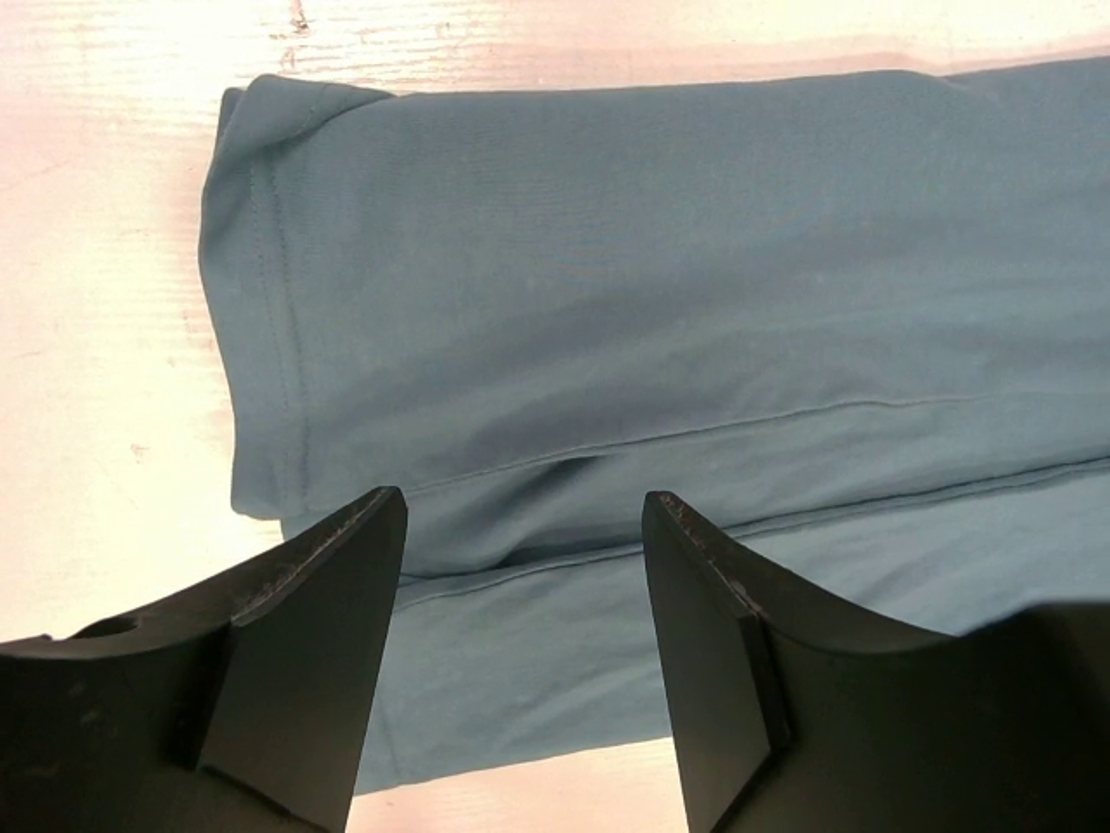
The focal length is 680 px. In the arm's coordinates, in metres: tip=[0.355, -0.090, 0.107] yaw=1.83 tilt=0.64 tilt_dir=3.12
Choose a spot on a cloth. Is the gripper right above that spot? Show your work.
Cloth: at (607, 297)
Going straight down, the gripper lands at: (479, 407)
Error right in the image ≈ 0.043 m
Error up in the image ≈ 0.037 m
Image right, in the arm's axes = (cos(yaw), sin(yaw)) = (cos(1.83), sin(1.83)) = (-0.256, 0.967)
Image up, in the arm's axes = (-sin(yaw), cos(yaw)) = (-0.967, -0.256)
Move = error right · image right + error up · image up = 0.043 · (-0.256, 0.967) + 0.037 · (-0.967, -0.256) = (-0.047, 0.032) m
Target = tip + move = (0.355, -0.090) + (-0.047, 0.032) = (0.308, -0.058) m
Length of the move = √((-0.047)² + 0.032²) = 0.057 m
Lined up (within 0.02 m)? 0.057 ≥ 0.02, so no
